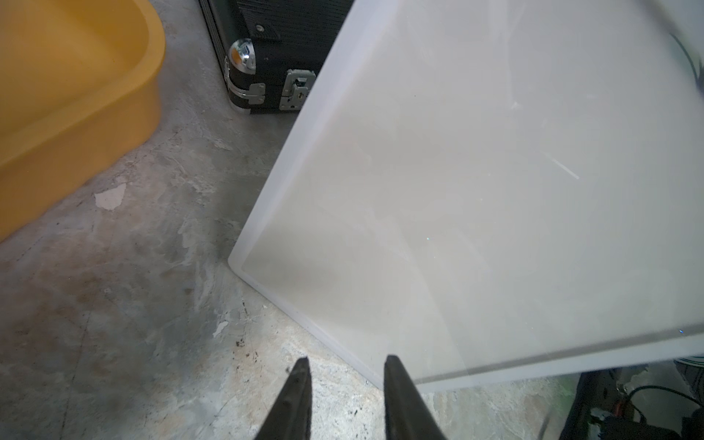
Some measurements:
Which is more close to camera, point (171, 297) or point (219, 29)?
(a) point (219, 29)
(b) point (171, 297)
b
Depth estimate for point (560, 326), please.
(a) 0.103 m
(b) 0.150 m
a
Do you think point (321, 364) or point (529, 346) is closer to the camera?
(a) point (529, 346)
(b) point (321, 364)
a
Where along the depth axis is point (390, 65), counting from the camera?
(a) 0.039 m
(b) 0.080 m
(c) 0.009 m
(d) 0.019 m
b
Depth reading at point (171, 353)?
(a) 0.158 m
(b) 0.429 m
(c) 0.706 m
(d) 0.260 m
a
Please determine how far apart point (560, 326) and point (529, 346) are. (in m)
0.017 m.
